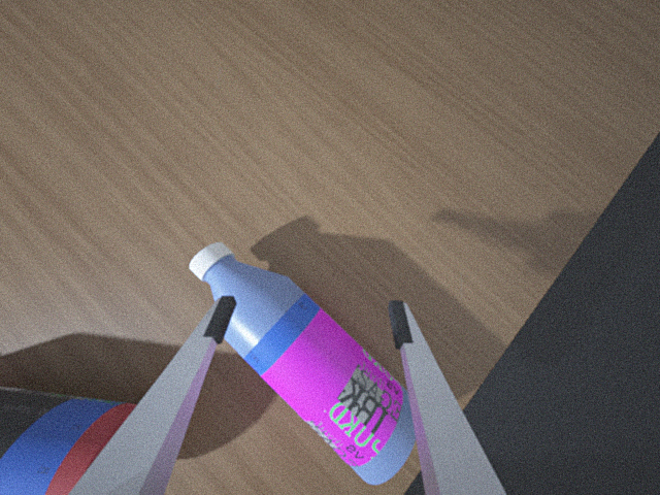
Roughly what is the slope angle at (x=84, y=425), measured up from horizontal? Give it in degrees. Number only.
64
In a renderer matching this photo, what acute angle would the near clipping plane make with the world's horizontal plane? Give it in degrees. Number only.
9
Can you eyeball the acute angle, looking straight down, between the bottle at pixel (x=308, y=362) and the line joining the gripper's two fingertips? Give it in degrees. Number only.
41
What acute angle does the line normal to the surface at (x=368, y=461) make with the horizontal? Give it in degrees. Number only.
65
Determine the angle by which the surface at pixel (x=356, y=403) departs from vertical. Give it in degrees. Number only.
78
